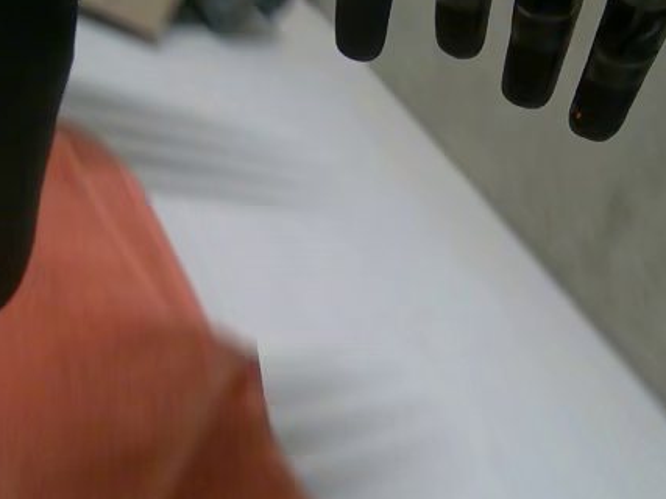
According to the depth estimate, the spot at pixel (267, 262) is 15.3 inches from the camera.
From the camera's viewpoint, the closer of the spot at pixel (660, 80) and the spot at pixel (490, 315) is the spot at pixel (490, 315).
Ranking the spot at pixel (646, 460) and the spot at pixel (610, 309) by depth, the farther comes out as the spot at pixel (610, 309).
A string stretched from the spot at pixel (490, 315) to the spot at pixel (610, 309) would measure 8.5 inches.
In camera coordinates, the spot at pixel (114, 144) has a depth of 15.2 inches.
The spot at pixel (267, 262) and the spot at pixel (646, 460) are 15.1 inches apart.
